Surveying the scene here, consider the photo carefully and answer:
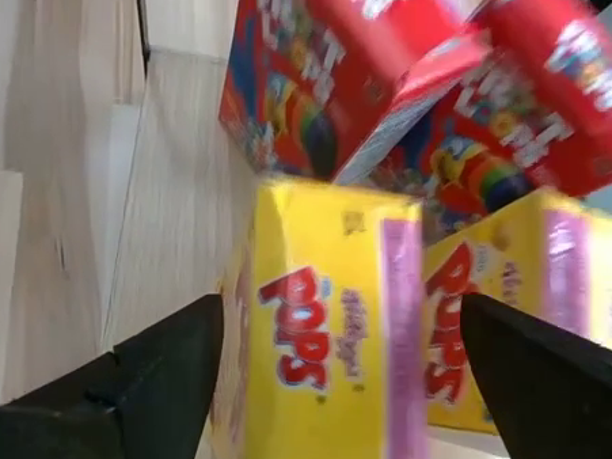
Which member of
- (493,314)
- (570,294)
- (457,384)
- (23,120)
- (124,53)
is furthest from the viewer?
(124,53)

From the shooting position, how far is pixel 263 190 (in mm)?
103

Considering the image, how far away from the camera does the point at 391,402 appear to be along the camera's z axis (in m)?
0.091

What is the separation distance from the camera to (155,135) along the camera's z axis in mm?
227

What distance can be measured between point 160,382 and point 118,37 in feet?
0.920

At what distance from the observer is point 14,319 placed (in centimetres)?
22.5

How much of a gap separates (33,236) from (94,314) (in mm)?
54

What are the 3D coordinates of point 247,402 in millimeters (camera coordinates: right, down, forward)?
(-12, 35, 88)

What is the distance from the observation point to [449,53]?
13.1cm

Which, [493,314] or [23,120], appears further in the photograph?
[23,120]

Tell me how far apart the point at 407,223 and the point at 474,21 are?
0.286 feet

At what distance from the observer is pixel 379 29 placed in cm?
12.4

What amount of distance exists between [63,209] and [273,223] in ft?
0.643

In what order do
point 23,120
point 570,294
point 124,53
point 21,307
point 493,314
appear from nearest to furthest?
point 493,314
point 570,294
point 21,307
point 23,120
point 124,53

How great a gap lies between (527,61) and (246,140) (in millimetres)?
130

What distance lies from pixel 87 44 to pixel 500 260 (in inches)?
10.84

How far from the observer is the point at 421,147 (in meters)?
0.207

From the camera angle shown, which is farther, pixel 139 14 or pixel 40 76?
pixel 139 14

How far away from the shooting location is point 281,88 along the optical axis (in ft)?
0.562

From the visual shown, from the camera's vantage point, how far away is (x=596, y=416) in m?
0.063

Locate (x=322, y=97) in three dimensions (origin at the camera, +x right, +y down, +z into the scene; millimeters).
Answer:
(6, -45, 152)

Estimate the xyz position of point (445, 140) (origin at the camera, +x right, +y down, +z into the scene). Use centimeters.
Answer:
(6.1, -3.9, 19.4)

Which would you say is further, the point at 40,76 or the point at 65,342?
the point at 40,76
